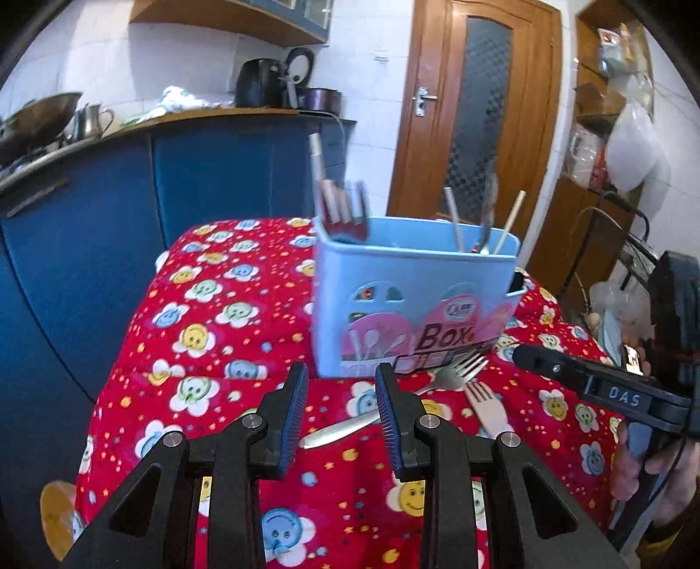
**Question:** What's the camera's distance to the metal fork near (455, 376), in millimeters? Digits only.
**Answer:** 214

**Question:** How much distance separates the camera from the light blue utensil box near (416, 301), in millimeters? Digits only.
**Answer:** 174

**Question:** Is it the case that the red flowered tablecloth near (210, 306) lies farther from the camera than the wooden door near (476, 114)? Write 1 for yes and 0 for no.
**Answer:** 0

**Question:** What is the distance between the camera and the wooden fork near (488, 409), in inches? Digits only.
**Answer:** 7.0

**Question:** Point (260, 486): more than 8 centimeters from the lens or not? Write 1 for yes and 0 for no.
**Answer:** 1

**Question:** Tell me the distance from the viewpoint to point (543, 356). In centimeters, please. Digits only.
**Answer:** 14.6

